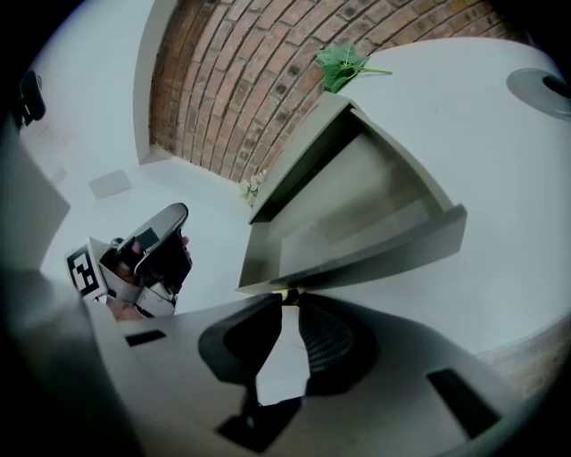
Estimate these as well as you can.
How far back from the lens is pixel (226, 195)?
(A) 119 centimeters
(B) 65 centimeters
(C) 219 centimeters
(B) 65 centimeters
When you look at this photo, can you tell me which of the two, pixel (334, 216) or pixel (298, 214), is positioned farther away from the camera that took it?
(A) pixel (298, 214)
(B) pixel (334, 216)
(A) pixel (298, 214)
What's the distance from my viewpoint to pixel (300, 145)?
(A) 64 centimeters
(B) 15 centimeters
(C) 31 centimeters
(B) 15 centimeters
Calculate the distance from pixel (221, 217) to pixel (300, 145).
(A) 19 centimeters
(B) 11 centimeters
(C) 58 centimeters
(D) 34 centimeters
(C) 58 centimeters
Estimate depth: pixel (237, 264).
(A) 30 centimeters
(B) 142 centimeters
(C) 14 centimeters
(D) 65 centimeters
(D) 65 centimeters
